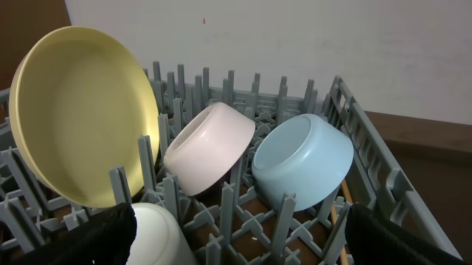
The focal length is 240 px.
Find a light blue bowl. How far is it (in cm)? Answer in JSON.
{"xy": [302, 161], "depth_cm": 22.6}
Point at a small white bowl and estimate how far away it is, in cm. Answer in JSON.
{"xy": [205, 150], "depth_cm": 23.7}
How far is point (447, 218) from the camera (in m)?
0.309
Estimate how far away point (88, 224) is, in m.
0.073
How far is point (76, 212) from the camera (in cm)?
17.3
